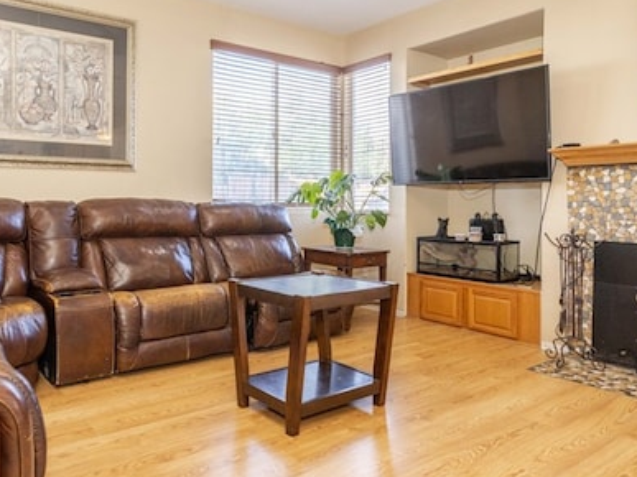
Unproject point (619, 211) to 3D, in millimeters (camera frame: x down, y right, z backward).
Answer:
(-192, 1981, -3729)

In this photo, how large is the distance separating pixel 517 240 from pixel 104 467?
3870 millimetres

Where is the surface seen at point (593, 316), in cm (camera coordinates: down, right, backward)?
(52, 184, -382)

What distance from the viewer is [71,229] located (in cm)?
348

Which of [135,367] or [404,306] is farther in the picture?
[404,306]

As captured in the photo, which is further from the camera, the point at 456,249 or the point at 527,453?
the point at 456,249

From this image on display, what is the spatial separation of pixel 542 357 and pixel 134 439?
2829 mm

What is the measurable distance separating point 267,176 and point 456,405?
2934 millimetres

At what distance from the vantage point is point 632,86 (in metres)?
3.67

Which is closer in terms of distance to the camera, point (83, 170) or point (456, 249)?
point (83, 170)

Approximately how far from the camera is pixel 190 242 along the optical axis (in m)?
4.06

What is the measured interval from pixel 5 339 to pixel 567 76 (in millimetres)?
4093

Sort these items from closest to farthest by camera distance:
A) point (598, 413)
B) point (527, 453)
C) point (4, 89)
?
point (527, 453) → point (598, 413) → point (4, 89)

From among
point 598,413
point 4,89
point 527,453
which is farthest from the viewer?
point 4,89

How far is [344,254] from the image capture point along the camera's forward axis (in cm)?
462

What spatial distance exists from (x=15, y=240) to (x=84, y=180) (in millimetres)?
822

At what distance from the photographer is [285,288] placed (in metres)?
2.67

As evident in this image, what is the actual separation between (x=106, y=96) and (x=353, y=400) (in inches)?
117

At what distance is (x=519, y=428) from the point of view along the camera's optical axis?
8.78ft

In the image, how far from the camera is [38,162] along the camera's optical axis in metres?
3.68

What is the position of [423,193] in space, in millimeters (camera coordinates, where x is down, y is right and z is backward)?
(-453, 1009, -5265)

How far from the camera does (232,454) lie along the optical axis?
2264mm

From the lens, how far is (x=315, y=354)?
381 centimetres
